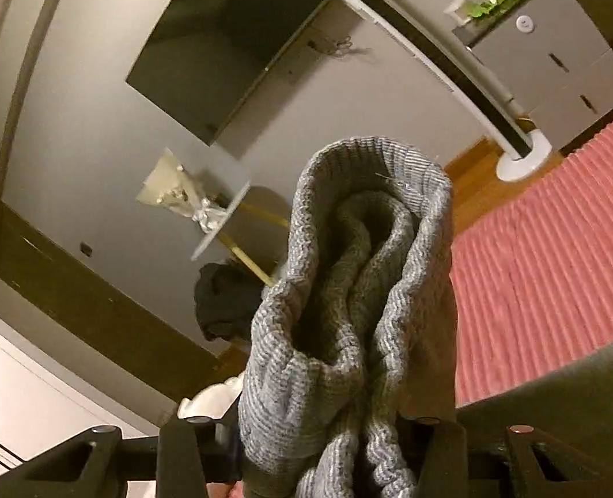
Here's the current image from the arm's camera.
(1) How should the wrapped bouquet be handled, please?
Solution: Gently, by the wrapped stems.
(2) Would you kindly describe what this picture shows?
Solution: A gripper holds a folded grey knitted fabric in a tilted view of a bedroom with a pinkish-red ribbed bedspread, a dark wall-mounted screen, a small table with a bouquet and a drawer unit.
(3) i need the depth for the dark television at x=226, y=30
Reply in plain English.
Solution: Around 1.63 m.
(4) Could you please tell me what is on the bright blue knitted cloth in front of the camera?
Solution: The knitted cloth is grey, not blue.
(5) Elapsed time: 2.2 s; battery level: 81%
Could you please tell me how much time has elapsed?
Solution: The elapsed time is 2.2 s.
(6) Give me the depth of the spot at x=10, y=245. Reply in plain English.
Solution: Estimated at 2.77 m.
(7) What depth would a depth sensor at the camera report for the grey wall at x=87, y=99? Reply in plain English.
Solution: Its depth is about 2.00 m.
